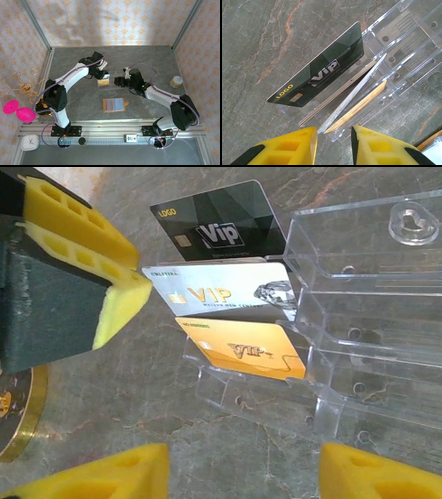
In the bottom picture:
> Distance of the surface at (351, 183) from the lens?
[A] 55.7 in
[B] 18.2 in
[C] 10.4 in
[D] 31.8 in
C
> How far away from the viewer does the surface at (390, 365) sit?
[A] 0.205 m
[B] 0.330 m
A
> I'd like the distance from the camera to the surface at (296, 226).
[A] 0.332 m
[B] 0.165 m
B
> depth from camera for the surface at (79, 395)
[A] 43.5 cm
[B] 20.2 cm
A
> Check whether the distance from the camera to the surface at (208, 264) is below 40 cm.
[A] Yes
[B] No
A
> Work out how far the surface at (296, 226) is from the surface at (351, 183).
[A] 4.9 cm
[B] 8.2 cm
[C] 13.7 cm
C
